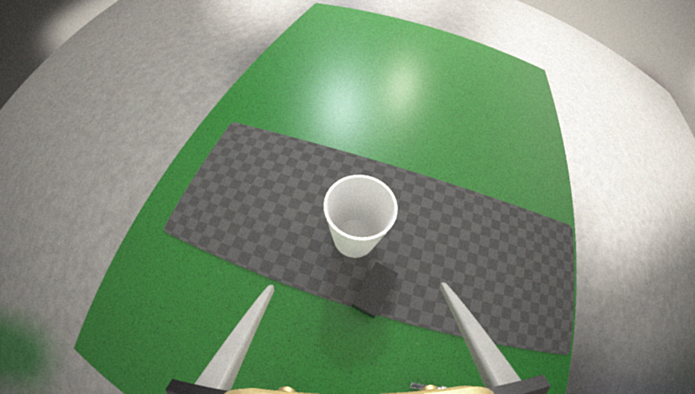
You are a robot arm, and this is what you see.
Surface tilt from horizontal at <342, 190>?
About 82 deg.
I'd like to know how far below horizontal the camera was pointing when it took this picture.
About 60 deg.
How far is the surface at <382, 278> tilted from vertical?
About 90 deg.
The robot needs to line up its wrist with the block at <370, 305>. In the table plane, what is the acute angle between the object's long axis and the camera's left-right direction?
About 61 deg.
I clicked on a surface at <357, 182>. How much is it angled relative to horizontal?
About 82 deg.
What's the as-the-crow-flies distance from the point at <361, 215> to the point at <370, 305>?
About 13 cm.
